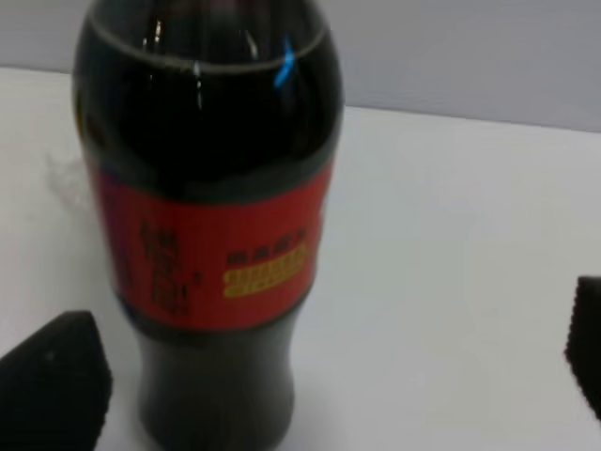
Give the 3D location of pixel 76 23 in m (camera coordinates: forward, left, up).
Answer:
(0.411, 0.160, 0.148)

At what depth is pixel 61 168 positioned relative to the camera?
387 millimetres

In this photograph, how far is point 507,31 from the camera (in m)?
0.43

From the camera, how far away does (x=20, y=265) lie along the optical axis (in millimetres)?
317

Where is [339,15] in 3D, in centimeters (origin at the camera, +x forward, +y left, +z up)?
(41.8, -3.0, 15.6)

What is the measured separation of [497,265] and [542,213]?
3.13 inches

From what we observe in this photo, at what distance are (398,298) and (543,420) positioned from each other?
9.7cm

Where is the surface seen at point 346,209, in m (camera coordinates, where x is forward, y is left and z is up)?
(0.394, -0.034, 0.013)

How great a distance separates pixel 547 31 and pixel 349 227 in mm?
217

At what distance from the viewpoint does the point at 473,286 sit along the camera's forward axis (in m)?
0.35

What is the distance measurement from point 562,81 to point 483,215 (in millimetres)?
143

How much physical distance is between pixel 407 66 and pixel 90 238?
10.62 inches

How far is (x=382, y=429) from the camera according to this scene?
0.877ft

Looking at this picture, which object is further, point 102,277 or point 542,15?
point 542,15

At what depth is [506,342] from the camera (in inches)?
12.54

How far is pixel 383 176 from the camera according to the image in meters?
0.43

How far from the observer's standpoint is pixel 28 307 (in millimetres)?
296

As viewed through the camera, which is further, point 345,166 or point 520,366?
point 345,166

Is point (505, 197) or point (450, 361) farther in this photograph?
point (505, 197)

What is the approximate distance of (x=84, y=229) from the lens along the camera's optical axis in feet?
1.13

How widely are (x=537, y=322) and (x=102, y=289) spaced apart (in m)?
0.25
